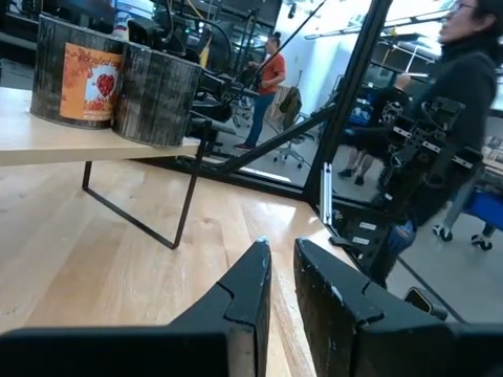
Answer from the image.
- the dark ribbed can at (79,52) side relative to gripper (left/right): Left
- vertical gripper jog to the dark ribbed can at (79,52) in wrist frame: 7.0 centimetres up
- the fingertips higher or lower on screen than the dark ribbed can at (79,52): Lower
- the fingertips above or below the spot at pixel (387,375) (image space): Above
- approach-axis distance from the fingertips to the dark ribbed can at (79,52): 22.7 centimetres
